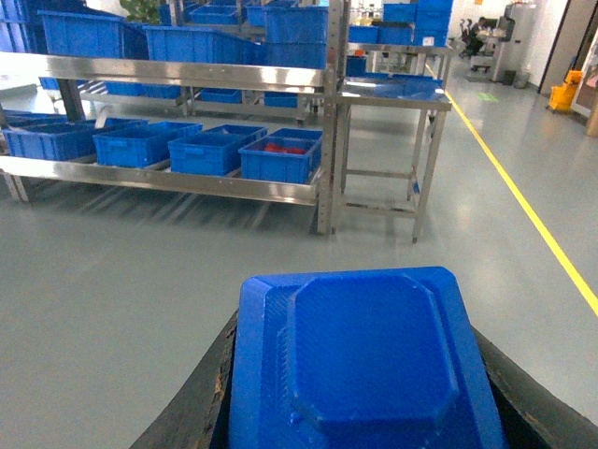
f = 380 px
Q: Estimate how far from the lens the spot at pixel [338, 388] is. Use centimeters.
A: 6.3 centimeters.
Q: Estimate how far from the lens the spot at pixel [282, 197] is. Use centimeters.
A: 194.4 centimeters.
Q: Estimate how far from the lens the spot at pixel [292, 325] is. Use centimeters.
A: 6.9 centimeters.
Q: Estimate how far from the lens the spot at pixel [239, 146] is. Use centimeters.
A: 217.0 centimeters.
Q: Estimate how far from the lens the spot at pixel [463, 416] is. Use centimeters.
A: 6.3 centimeters.
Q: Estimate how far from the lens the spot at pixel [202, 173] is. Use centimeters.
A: 202.0 centimeters.
